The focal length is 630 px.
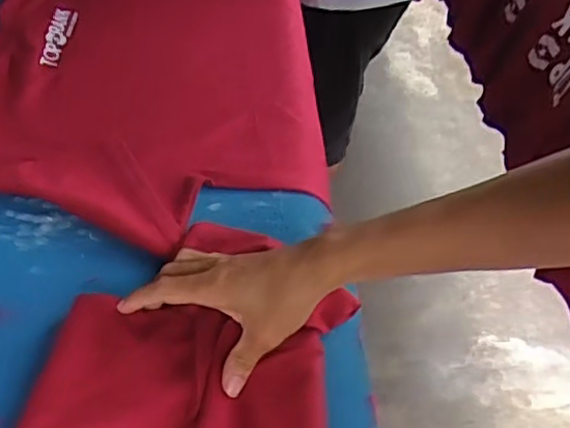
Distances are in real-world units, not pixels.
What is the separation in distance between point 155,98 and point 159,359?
369 mm

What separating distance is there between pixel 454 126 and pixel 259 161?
1713 mm

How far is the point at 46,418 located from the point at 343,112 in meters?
1.070

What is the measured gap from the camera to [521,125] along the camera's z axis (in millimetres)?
1538

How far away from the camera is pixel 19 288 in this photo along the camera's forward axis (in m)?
0.505

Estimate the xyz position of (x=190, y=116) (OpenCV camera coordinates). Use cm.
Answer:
(-10.7, -10.6, 70.1)

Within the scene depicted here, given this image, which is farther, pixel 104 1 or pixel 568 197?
pixel 104 1

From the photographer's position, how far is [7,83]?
0.671 m

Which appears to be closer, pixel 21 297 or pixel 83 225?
pixel 21 297

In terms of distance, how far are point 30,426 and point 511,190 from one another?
0.369m

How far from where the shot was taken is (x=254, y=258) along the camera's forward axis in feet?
1.534

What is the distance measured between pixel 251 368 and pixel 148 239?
165 mm

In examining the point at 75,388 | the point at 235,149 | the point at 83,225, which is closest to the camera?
the point at 75,388

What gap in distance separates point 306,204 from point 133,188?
0.172 m

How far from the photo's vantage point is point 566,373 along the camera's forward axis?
1657 millimetres

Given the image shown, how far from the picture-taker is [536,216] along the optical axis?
17.28 inches

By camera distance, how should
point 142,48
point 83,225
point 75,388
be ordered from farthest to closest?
point 142,48 → point 83,225 → point 75,388

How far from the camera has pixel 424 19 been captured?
2.477 metres

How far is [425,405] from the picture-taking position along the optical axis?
1530 millimetres

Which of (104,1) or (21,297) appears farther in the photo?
(104,1)

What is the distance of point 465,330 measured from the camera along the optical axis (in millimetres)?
1680

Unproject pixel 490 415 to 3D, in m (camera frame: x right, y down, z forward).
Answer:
(0.468, 0.472, 1.519)

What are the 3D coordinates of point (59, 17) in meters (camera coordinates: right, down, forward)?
(-0.288, -0.250, 0.793)
